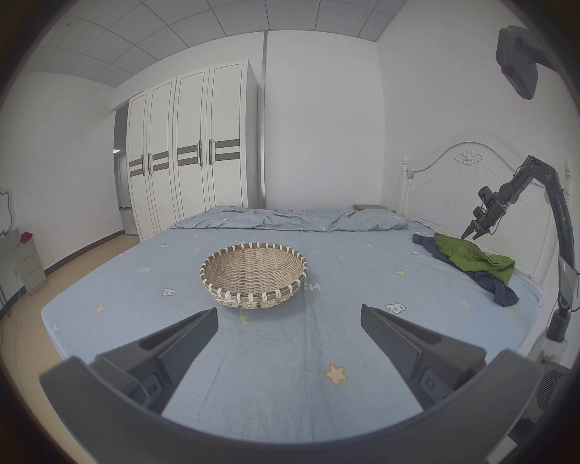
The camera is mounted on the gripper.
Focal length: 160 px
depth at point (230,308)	33.5cm
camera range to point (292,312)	33.3cm
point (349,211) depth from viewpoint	108.0cm
